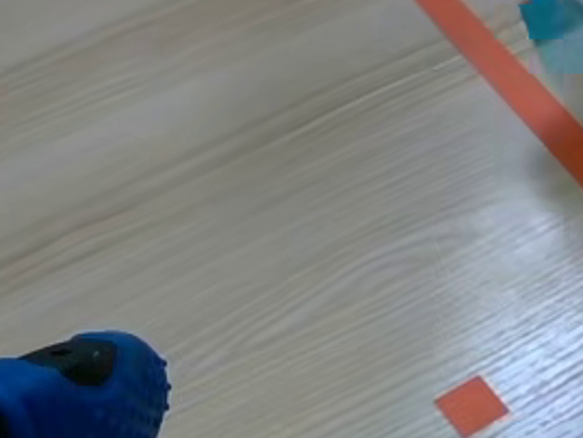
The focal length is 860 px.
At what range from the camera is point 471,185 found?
1.166 ft

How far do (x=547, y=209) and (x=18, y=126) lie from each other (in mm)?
267

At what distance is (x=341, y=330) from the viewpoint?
1.077 ft

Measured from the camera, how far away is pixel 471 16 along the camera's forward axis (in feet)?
1.377

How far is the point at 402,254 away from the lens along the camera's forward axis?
13.49 inches

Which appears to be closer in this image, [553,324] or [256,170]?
[553,324]

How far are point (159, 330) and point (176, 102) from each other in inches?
5.14

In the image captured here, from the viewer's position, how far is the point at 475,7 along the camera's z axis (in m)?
0.423

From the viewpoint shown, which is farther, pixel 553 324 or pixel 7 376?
pixel 553 324

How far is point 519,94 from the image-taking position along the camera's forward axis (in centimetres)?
38.0

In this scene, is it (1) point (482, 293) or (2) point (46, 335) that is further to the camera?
(2) point (46, 335)

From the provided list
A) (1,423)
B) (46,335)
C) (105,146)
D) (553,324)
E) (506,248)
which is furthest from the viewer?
(105,146)

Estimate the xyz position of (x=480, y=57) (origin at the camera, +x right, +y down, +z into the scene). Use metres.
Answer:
(0.088, -0.075, 0.401)

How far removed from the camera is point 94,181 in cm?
41.8

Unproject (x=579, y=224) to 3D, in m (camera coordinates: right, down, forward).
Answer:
(0.114, 0.001, 0.328)

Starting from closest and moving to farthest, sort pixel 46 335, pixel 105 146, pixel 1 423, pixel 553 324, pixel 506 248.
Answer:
pixel 1 423 → pixel 553 324 → pixel 506 248 → pixel 46 335 → pixel 105 146

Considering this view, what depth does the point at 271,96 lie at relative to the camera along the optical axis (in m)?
0.421

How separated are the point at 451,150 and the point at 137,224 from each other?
14.1 cm

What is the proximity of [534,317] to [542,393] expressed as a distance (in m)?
0.032

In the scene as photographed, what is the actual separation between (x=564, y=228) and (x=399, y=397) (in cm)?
9.6

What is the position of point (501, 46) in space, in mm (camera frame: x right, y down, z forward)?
(98, -81, 401)

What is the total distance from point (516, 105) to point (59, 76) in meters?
0.237

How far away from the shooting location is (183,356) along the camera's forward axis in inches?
13.46
